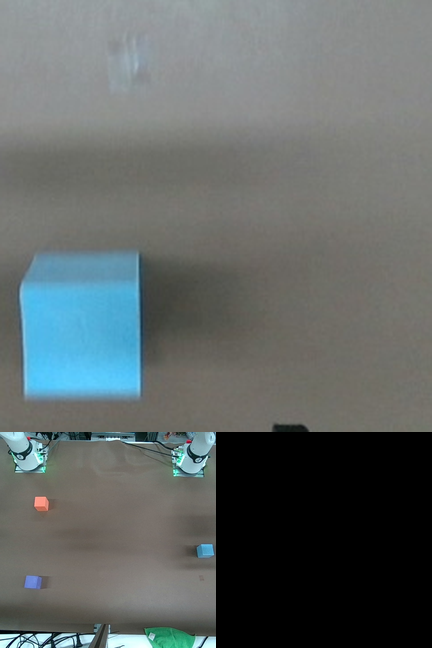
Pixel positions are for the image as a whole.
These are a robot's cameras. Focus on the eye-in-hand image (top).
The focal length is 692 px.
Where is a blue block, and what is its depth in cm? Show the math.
Pixel: (82, 326)
Edges: (22, 325), (141, 325)
Size in the image = 141 - 22 = 119 px
Real size ≈ 6.1 cm
Distance from the camera = focal length × real size / size in the image = 692 × 6.1 / 119 = 35.5 cm
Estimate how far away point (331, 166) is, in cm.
39.1
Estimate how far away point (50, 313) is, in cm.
35.1
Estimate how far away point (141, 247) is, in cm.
40.5
